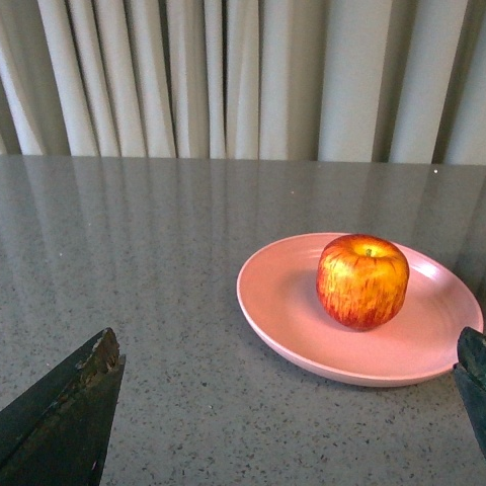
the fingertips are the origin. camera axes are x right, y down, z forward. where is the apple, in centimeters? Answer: (7.6, 0.2, 18.7)
